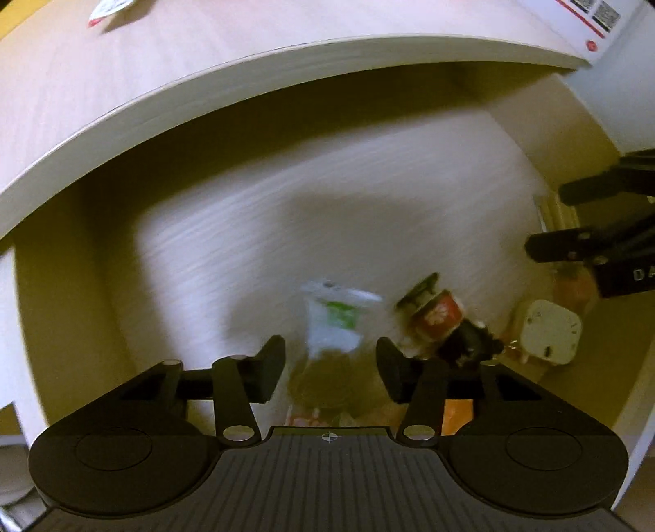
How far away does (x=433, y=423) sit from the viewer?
0.207ft

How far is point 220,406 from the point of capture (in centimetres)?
7.1

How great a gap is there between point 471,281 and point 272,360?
0.507 ft

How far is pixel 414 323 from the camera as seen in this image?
180mm

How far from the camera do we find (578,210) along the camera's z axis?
206mm

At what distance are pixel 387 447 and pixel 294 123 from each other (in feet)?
0.680

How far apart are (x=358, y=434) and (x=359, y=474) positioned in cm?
1.3

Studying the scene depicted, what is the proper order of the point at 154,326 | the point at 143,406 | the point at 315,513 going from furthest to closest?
the point at 154,326, the point at 143,406, the point at 315,513

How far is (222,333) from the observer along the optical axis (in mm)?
164

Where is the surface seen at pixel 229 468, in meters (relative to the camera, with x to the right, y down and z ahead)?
(-0.020, 0.038, 0.049)

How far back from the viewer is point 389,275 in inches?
7.45

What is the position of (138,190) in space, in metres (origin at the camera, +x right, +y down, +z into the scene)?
(-0.127, -0.058, 0.166)

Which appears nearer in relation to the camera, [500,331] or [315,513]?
[315,513]

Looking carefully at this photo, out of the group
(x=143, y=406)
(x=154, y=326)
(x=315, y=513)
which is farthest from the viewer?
(x=154, y=326)

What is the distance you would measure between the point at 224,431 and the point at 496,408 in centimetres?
6.7

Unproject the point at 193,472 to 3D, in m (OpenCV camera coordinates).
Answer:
(-0.026, 0.038, 0.045)

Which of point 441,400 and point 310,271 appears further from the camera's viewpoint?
point 310,271

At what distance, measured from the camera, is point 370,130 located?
210 mm

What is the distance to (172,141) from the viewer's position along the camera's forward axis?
0.175 metres

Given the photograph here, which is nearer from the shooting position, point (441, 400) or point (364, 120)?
point (441, 400)

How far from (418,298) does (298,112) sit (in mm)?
157

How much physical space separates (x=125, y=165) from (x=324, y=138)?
144 mm

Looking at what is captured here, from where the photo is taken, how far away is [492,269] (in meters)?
0.204
